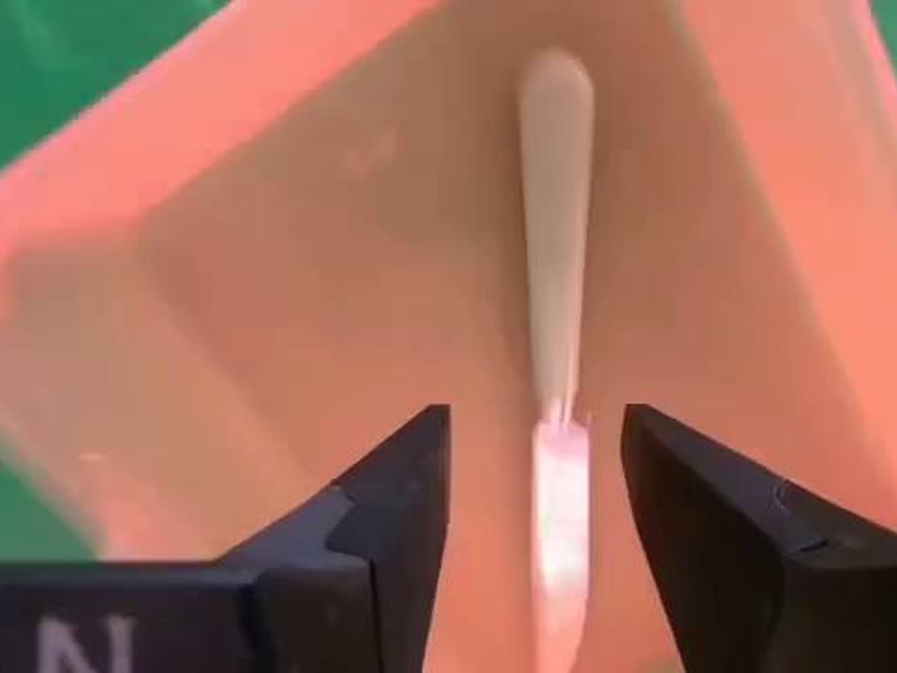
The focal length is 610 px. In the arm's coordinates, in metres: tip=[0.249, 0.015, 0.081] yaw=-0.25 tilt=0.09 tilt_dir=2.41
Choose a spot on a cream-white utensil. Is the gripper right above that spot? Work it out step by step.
Cream-white utensil: pixel (552, 223)
Going straight down, the gripper lands at: (551, 315)
Offset right in the image: about 0.000 m
Offset up in the image: about 0.028 m
Image right, in the arm's axes = (cos(yaw), sin(yaw)) = (cos(-0.25), sin(-0.25)) = (0.969, -0.247)
Image up, in the arm's axes = (-sin(yaw), cos(yaw)) = (0.247, 0.969)
Move = offset right * image right + offset up * image up = 0.000 * (0.969, -0.247) + 0.028 * (0.247, 0.969) = (0.007, 0.027) m
New position = tip + move = (0.249, 0.015) + (0.007, 0.027) = (0.256, 0.042) m
Distance to move = sqrt(0.007^2 + 0.027^2) = 0.028 m
Lined up (within 0.02 m)? 0.028 >= 0.02, so no
